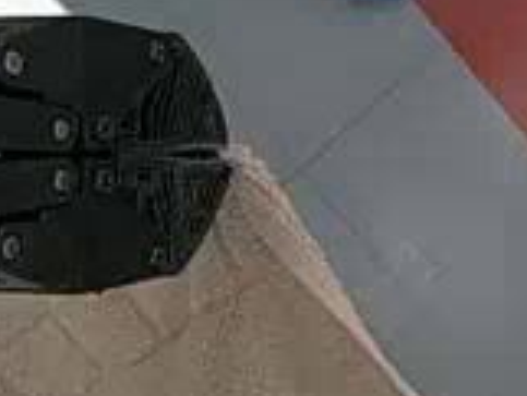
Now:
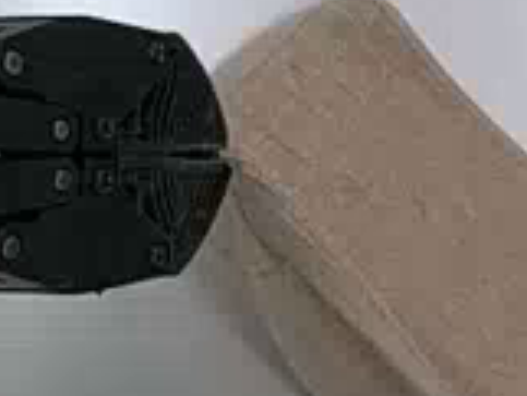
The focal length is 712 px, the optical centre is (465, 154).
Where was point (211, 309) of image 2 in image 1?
out of view
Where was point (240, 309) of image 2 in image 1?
out of view
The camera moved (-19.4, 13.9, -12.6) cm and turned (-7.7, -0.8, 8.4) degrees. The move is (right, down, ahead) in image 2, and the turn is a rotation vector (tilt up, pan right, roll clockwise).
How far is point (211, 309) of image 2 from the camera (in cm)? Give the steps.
In image 1: out of view, so can't triangulate
Depth by eye ≈ 30.8 cm
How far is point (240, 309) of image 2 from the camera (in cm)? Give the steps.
In image 1: out of view, so can't triangulate
Depth by eye ≈ 31.5 cm
